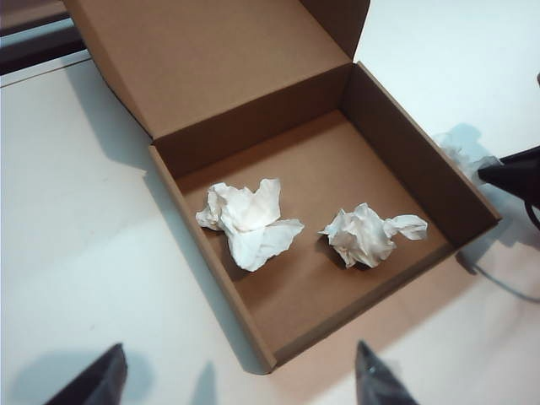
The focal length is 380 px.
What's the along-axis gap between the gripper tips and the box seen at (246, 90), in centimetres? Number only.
26.6
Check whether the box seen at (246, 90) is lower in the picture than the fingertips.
no
